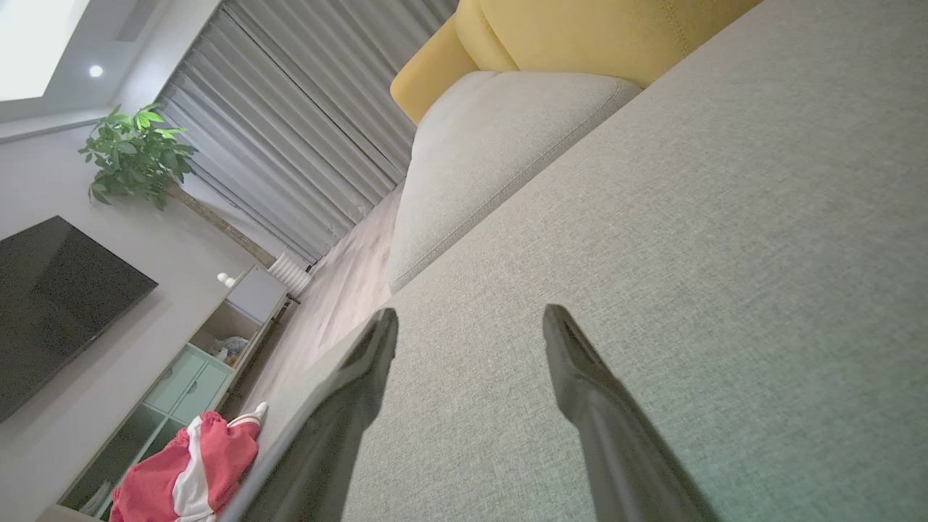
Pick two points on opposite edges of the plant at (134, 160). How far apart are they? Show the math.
True size ≈ 84.2 cm
Edges: (102, 203), (164, 121)
Size in pixels = sqrt((164 - 102)^2 + (203 - 121)^2) = 103 px
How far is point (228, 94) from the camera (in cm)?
328.1
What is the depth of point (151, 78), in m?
3.151
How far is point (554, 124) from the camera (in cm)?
57.8
